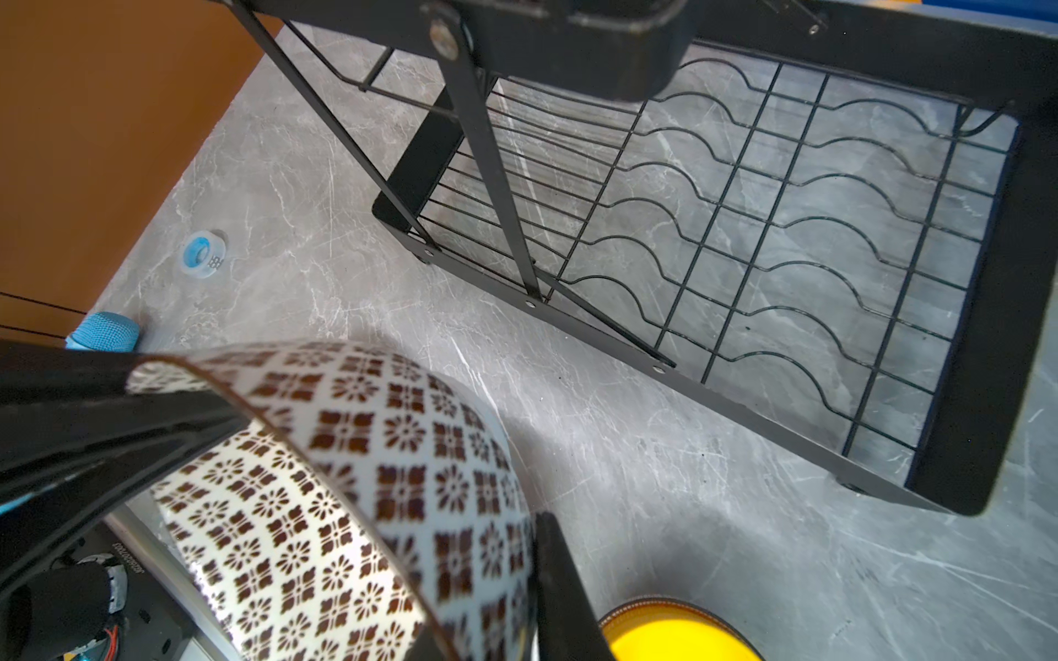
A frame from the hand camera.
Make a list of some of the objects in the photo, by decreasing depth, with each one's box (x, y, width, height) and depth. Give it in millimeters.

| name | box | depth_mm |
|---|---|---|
| tape roll | [177, 231, 49, 48] | 424 |
| yellow bowl | [600, 598, 162, 63] | 190 |

